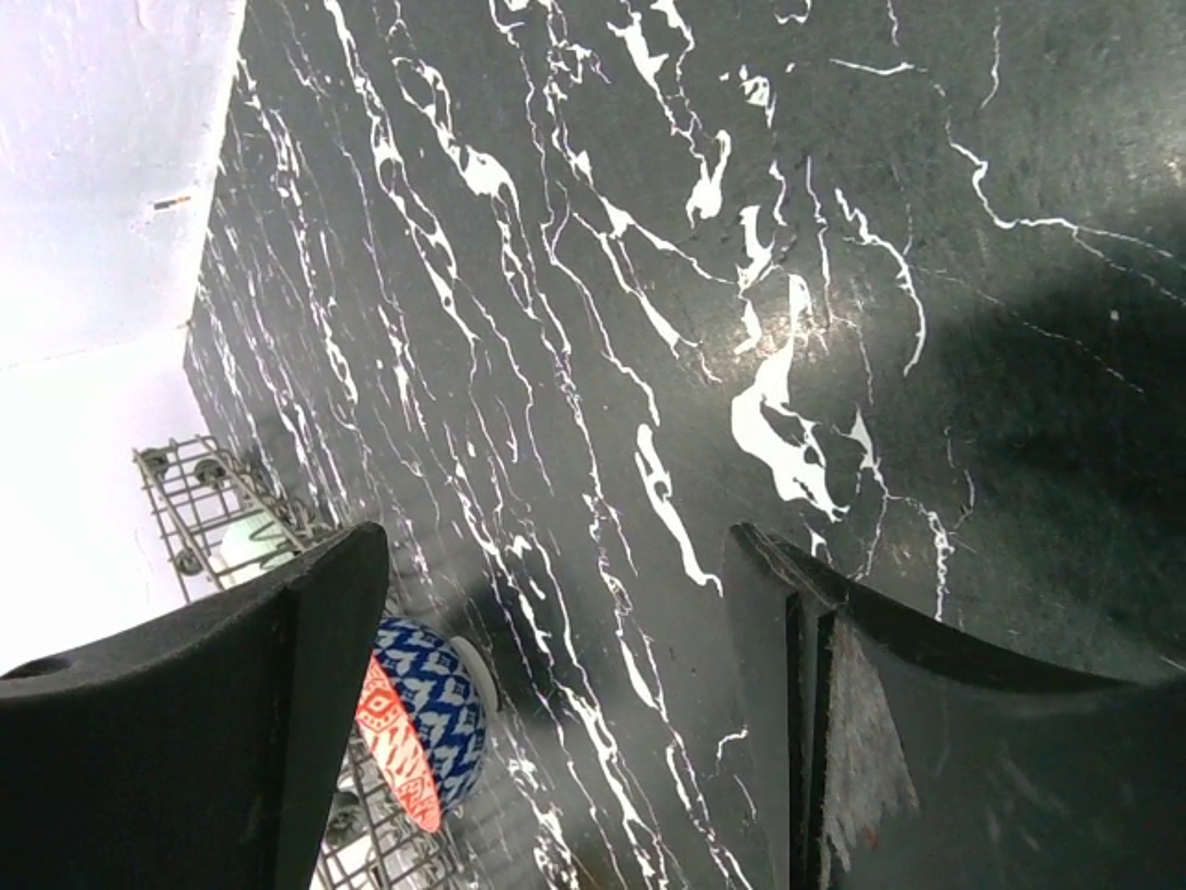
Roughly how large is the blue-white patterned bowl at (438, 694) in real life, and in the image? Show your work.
True size ~ 9.0 cm
Edge pixels: (403, 618), (473, 783)
Apparent size = sqrt((473 - 403)**2 + (783 - 618)**2) = 179 px
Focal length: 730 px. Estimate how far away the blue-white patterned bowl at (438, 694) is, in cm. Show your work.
Distance = focal length * true size / apparent size = 730 * 9.0 / 179 = 36.7 cm
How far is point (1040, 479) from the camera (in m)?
0.13
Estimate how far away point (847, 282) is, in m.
0.15
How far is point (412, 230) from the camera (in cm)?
30.2
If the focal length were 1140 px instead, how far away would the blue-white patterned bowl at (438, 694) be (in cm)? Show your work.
Distance = focal length * true size / apparent size = 1140 * 9.0 / 179 = 57.3 cm
